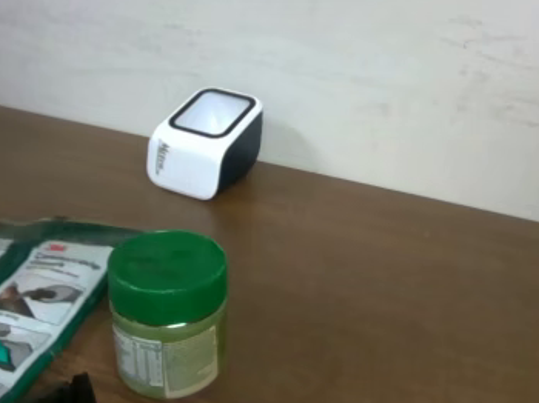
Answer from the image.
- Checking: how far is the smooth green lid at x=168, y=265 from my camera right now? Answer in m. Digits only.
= 0.280
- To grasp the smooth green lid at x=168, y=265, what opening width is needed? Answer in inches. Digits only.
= 2.4
